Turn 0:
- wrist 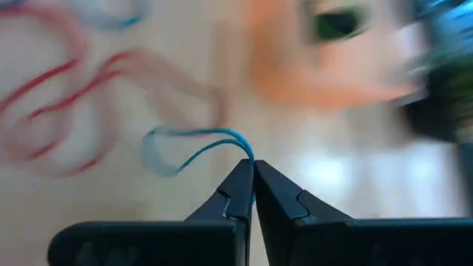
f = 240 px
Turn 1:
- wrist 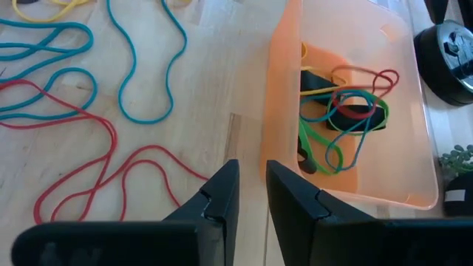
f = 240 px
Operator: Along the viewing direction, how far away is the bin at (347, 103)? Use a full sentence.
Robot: In camera coordinates, the bin at (347, 103) has a depth of 24.7 cm.
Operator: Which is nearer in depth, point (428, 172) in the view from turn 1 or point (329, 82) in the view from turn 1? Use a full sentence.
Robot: When point (428, 172) in the view from turn 1 and point (329, 82) in the view from turn 1 are compared by distance to the camera, the closer is point (428, 172) in the view from turn 1.
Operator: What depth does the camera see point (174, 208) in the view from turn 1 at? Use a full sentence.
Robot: The scene depth at point (174, 208) in the view from turn 1 is 17.7 cm.
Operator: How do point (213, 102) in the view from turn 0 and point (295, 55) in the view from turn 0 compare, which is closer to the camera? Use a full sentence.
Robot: Weighing point (213, 102) in the view from turn 0 against point (295, 55) in the view from turn 0 for camera distance, the nearer is point (213, 102) in the view from turn 0.
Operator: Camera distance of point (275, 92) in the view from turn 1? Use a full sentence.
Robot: Point (275, 92) in the view from turn 1 appears at a camera distance of 21.3 cm.
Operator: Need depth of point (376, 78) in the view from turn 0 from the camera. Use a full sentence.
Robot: Point (376, 78) in the view from turn 0 appears at a camera distance of 29.6 cm.
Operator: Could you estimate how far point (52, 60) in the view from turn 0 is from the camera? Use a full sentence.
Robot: From where the picture was taken, point (52, 60) in the view from turn 0 is about 12.8 cm away.
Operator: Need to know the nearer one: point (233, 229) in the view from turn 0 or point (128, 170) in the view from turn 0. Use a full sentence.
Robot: Looking at point (233, 229) in the view from turn 0 and point (128, 170) in the view from turn 0, the camera sits closer to point (233, 229) in the view from turn 0.
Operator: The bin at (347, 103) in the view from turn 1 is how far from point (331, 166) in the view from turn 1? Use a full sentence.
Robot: The bin at (347, 103) in the view from turn 1 lies at a distance from point (331, 166) in the view from turn 1 of about 6.8 cm.
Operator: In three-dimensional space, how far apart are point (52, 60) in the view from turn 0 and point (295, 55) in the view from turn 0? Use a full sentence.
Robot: Point (295, 55) in the view from turn 0 lies at a distance from point (52, 60) in the view from turn 0 of about 18.8 cm.
